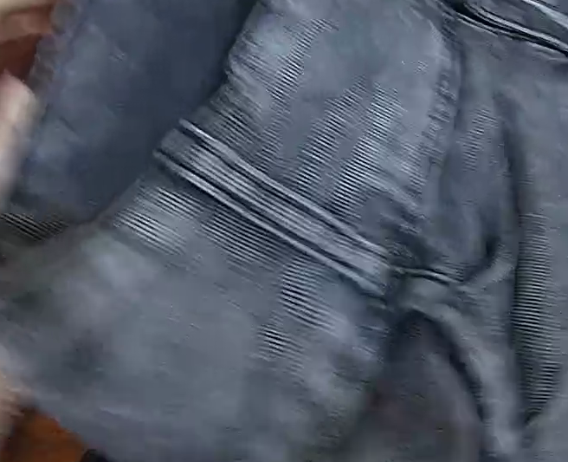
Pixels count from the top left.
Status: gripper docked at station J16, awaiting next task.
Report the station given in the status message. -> The station is J16.
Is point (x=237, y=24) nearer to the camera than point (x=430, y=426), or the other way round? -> Point (x=430, y=426).
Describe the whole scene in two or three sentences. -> Grey-blue fabric with folds, seams and a stitched band fills nearly the whole view. Blurry pale, skin-toned shapes show at the left edge, and a bit of an orange-brown surface is visible at the bottom left. The image is soft, with fine striped patterns across parts of the cloth.
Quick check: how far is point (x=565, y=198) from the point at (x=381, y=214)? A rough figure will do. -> 0.08 metres.
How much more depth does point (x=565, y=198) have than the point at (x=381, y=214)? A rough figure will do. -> 0.03 metres.
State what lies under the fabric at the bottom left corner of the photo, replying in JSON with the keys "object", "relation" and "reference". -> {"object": "orange-brown surface", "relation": "under", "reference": "grey-blue fabric"}
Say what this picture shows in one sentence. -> A blurry close-up of a grey-blue garment or piece of fabric with stitched seams and a raised band running across it.
